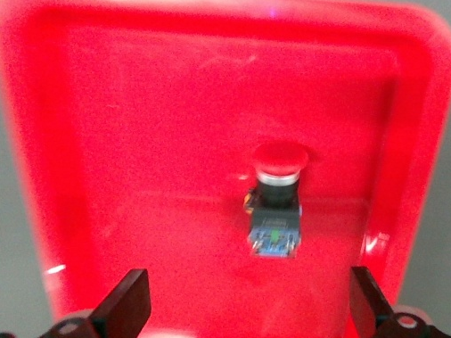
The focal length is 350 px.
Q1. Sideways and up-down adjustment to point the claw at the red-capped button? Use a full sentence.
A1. The alignment correction needed for the red-capped button in the gripper's frame is 0.013 meters right and 0.056 meters up.

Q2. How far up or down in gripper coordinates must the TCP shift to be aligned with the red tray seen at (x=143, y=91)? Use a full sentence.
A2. The gripper's vertical error to the red tray seen at (x=143, y=91), expressed in its own frame, is 0.102 meters up.

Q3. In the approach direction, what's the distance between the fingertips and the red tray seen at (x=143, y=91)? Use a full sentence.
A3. Projected onto the approach axis, the distance from the fingertips to the red tray comes to 0.074 meters.

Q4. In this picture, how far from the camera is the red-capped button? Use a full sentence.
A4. From where the picture was taken, the red-capped button is about 0.243 meters away.

